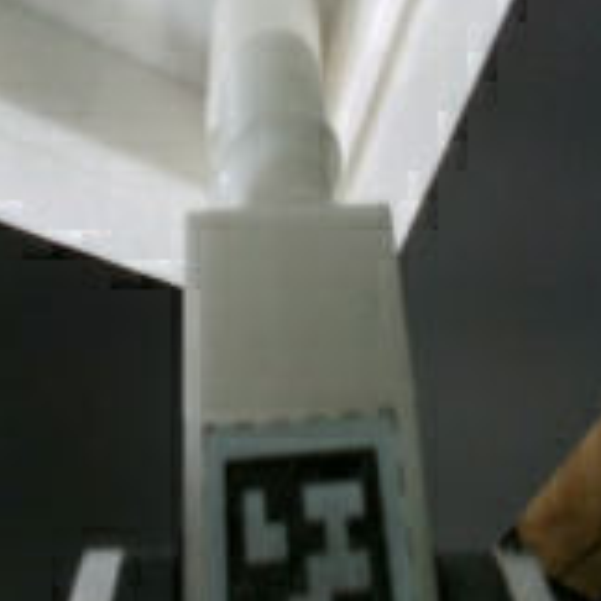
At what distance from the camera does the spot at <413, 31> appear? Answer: The depth is 0.154 meters.
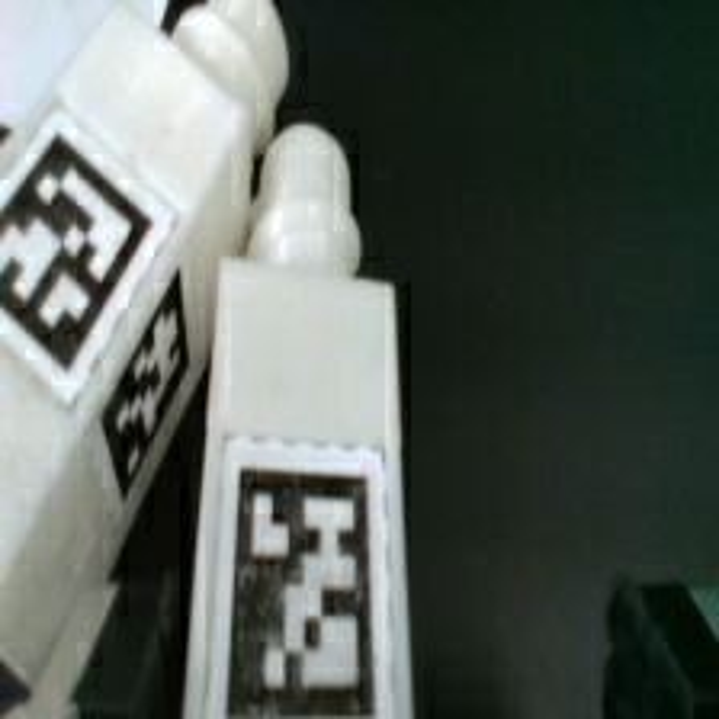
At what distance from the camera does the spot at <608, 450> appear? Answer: The depth is 0.127 meters.
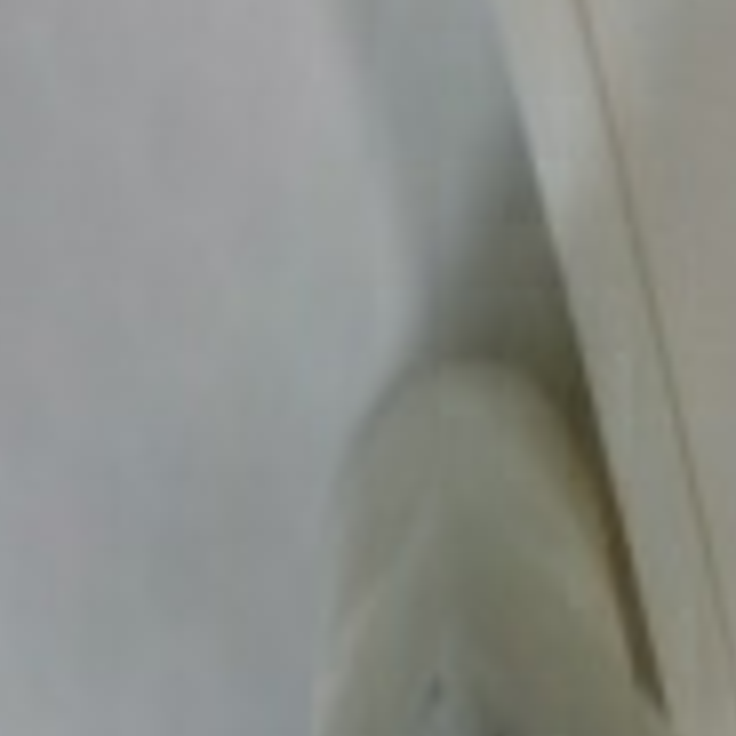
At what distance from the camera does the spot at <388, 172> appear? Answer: The depth is 0.138 meters.
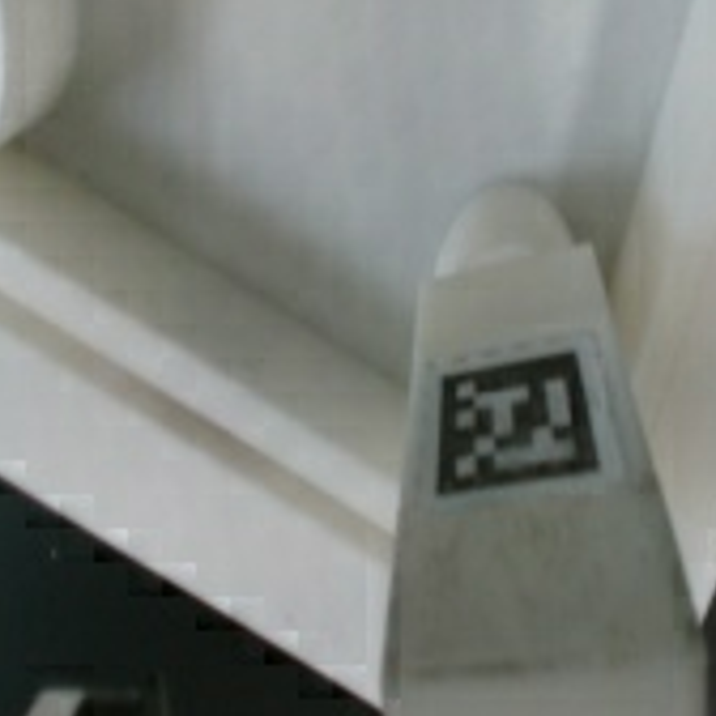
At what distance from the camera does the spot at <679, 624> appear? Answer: The depth is 0.062 meters.
